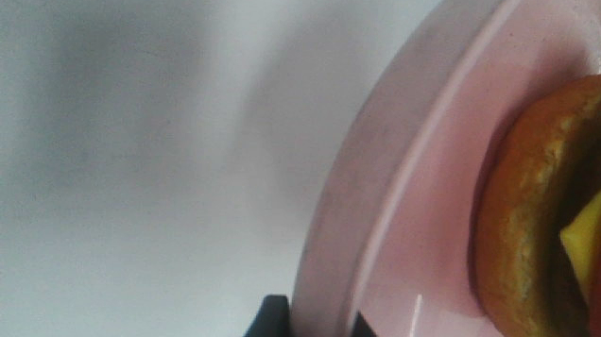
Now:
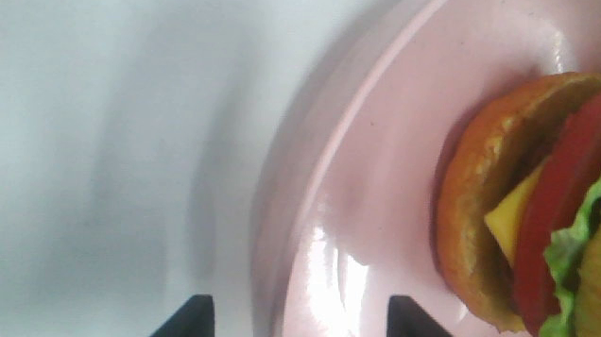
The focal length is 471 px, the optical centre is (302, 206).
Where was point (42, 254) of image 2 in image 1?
out of view
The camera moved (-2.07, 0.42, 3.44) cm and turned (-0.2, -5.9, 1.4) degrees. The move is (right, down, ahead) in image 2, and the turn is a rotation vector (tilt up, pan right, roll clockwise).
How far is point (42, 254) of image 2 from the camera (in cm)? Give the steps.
Same point in image 1: out of view, so can't triangulate
Estimated depth: about 11.8 cm
